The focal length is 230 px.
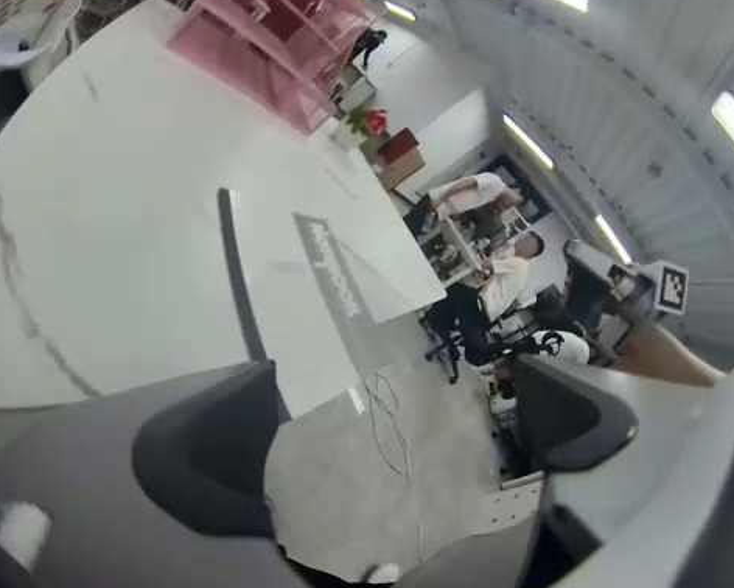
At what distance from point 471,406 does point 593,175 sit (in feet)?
11.537

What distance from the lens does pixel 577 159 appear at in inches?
89.00

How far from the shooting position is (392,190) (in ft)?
13.683

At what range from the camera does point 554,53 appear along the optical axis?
118.9 cm

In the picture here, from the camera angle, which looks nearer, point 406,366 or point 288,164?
point 288,164

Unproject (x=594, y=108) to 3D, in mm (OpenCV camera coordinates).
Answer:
(2434, -1898, 1304)

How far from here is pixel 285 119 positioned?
0.365 meters

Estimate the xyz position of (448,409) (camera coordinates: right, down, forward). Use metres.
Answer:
(0.639, 0.969, 1.806)

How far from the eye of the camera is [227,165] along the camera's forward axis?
0.704ft

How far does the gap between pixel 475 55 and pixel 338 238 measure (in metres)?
4.629

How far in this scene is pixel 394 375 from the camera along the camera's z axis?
1.528 m

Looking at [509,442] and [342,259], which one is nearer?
[342,259]

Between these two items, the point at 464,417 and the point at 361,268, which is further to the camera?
the point at 464,417

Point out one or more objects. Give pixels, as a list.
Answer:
- notebook [302, 297]
- organizer [274, 2]

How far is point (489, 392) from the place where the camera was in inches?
101.28

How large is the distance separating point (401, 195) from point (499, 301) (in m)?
3.451

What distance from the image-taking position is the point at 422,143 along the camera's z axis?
3.259 meters

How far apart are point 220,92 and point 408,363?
1.765 meters
